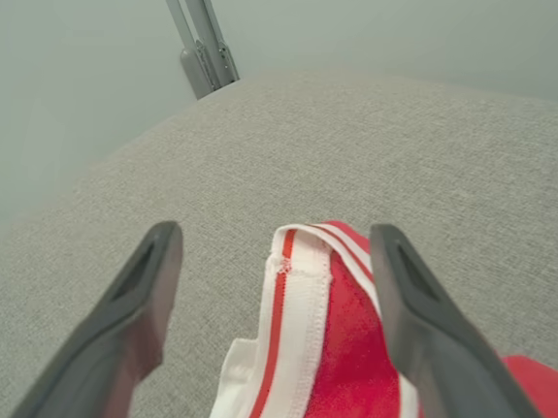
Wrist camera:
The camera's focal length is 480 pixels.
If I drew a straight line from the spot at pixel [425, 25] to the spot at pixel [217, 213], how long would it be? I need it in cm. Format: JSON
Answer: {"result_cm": 52.0}
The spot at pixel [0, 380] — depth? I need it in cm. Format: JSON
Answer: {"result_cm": 26.4}
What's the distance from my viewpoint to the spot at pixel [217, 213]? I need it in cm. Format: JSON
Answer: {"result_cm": 31.9}
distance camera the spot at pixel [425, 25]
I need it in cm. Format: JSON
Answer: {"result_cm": 68.9}
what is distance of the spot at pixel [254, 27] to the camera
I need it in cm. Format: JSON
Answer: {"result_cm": 96.8}
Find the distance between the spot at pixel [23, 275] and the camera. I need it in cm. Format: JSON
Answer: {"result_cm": 33.1}
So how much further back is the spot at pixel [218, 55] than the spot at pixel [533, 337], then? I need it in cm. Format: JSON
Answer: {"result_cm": 89.4}
